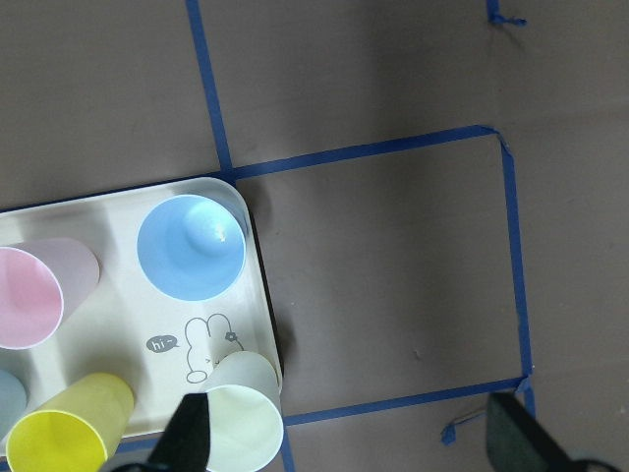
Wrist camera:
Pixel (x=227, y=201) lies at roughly 38 centimetres from the camera.
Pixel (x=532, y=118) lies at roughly 38 centimetres from the camera.
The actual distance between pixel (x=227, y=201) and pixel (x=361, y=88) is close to 15 centimetres.
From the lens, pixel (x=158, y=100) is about 37 centimetres away.
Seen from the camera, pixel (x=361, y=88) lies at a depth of 38 centimetres.
